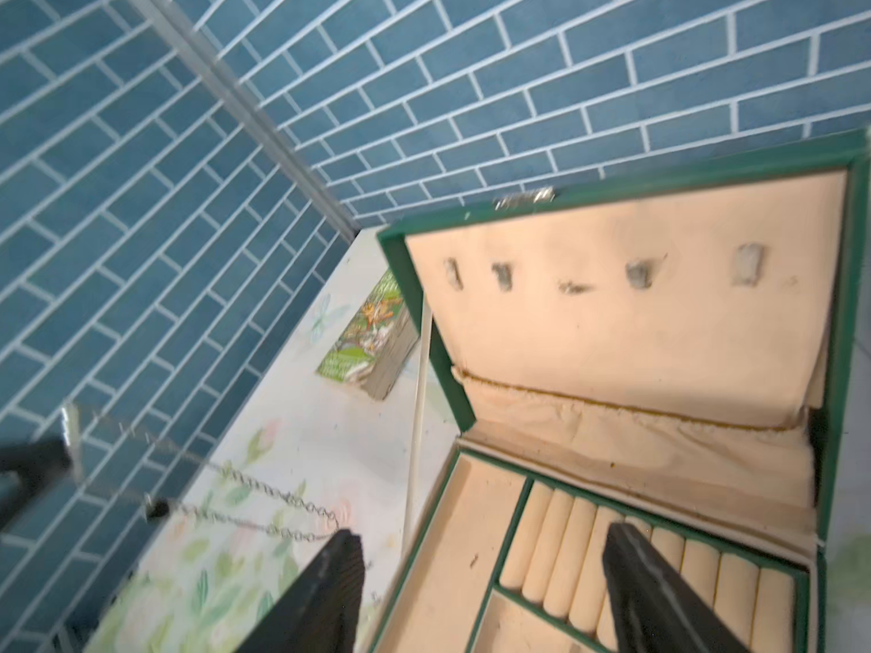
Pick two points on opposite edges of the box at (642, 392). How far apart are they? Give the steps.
True span ≈ 23.5 cm
Edges: (442, 387), (845, 398)
Span in the image = √((845 − 442)² + (398 − 387)²) = 403 px
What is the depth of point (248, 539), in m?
0.45
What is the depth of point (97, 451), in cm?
54.4
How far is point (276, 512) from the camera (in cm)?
45.9
